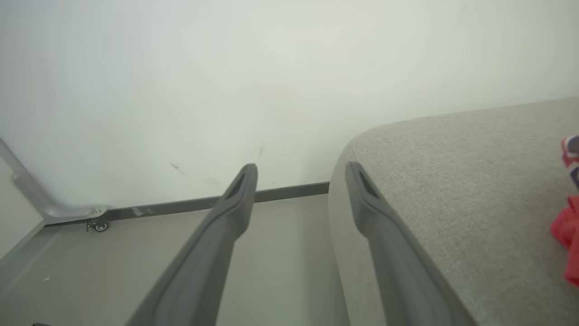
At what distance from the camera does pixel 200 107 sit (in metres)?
0.608

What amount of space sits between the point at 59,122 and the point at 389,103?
930 millimetres

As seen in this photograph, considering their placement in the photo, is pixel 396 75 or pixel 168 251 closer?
pixel 396 75

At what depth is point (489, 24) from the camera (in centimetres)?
49.6

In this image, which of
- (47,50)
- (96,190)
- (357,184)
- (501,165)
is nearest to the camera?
(357,184)

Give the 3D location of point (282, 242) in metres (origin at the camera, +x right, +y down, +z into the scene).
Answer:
(-0.026, 0.182, 0.662)

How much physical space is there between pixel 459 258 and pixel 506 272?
0.030 m

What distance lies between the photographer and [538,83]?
1.890 ft

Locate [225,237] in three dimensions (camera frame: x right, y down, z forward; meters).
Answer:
(-0.023, 0.020, 0.079)

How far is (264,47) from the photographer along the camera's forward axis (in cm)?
52.8

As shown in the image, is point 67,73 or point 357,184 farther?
point 67,73

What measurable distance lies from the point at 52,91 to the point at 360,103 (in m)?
0.823

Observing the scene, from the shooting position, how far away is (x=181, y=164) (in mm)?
711

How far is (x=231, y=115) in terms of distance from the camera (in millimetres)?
625

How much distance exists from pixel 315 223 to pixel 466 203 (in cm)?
51.6

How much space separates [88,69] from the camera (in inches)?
21.43

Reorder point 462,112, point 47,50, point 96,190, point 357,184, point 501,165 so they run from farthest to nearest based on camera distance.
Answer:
point 96,190 → point 47,50 → point 462,112 → point 501,165 → point 357,184

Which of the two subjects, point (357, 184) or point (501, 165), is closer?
point (357, 184)

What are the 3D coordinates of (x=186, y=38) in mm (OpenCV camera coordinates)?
(-244, -328, 514)

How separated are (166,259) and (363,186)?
72.4cm

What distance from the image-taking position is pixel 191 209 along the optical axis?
0.810m

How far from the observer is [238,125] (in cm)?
64.1

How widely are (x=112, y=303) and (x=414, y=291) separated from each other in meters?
0.759
